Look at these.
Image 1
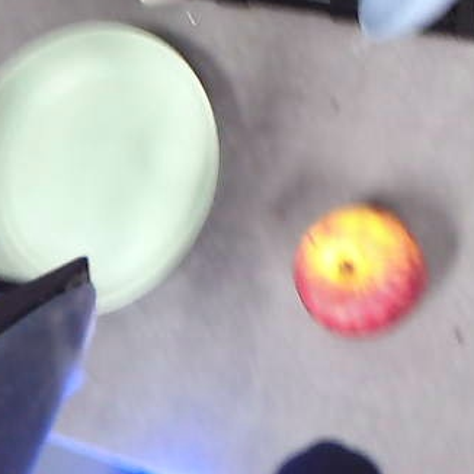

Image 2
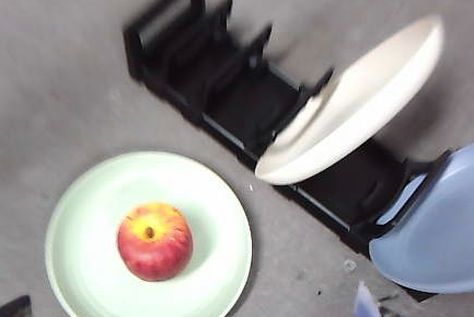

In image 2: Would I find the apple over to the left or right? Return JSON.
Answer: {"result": "left"}
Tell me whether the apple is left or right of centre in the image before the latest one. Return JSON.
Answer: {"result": "right"}
